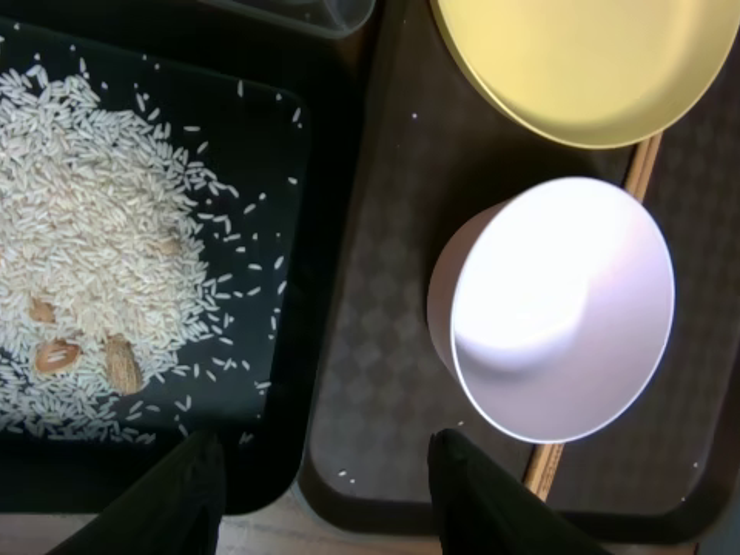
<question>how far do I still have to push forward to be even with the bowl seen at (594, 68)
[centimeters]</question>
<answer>Around 21 centimeters to go.</answer>
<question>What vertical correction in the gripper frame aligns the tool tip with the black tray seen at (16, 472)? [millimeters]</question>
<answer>The up/down offset of the black tray seen at (16, 472) from the tool axis, in the gripper frame, is 82 millimeters down.</answer>
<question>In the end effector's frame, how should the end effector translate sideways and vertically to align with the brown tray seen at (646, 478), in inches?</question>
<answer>It's 8 inches to the right and 7 inches down in the gripper's frame.</answer>
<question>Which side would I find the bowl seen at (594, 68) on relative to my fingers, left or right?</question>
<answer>Right for the bowl seen at (594, 68).</answer>
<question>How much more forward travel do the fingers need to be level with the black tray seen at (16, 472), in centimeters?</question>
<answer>Around 7 centimeters forward.</answer>
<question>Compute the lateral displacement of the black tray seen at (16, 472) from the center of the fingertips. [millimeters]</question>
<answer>120 millimeters to the left or so.</answer>
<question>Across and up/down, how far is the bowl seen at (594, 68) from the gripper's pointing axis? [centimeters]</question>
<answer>To line the gripper up with the bowl seen at (594, 68) in its own frame, it should move 14 centimeters to the right and 6 centimeters up.</answer>
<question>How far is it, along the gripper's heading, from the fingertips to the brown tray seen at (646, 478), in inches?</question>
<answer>6 inches forward.</answer>
